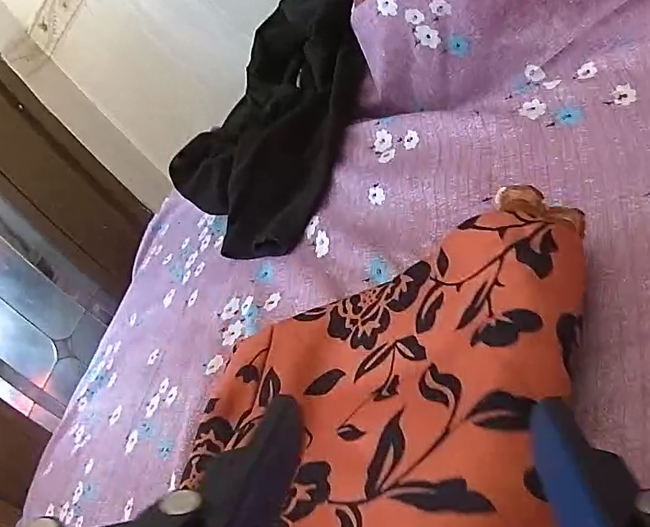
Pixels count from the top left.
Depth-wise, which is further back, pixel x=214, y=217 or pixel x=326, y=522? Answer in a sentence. Pixel x=214, y=217 is further away.
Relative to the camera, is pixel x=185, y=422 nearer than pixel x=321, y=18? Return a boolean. true
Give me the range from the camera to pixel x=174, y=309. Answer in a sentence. Its depth is about 530 mm.
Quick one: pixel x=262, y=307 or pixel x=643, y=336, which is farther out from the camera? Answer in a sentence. Pixel x=262, y=307 is farther.
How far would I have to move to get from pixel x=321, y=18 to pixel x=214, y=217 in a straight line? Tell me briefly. About 266 mm apart.
